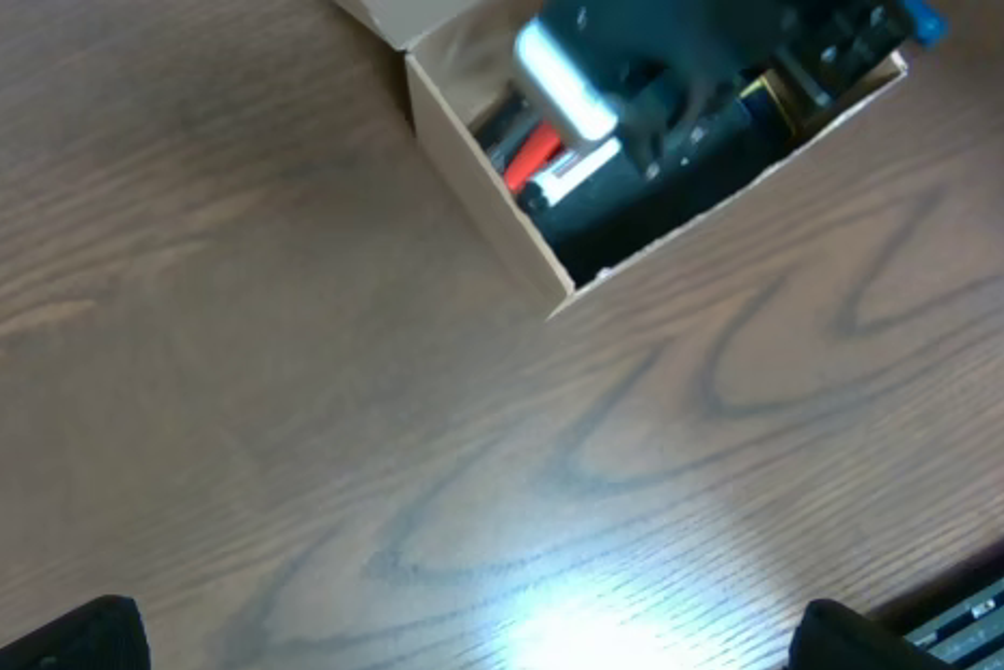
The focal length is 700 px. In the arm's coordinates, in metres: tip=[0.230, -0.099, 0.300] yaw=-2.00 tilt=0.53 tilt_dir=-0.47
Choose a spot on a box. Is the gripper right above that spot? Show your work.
Box: at (449, 33)
Going straight down, the gripper lands at: (445, 487)
Gap right in the image ≈ -0.001 m
Gap up in the image ≈ 0.217 m
Image right, in the arm's axes = (cos(yaw), sin(yaw)) = (cos(-2.00), sin(-2.00)) = (-0.416, -0.909)
Image up, in the arm's axes = (-sin(yaw), cos(yaw)) = (0.909, -0.416)
Move = gap right · image right + gap up · image up = -0.001 · (-0.416, -0.909) + 0.217 · (0.909, -0.416) = (0.198, -0.089) m
Target = tip + move = (0.230, -0.099) + (0.198, -0.089) = (0.428, -0.188) m
Length of the move = √(0.198² + (-0.089)²) = 0.217 m
Lined up (within 0.02 m)? 0.217 ≥ 0.02, so no
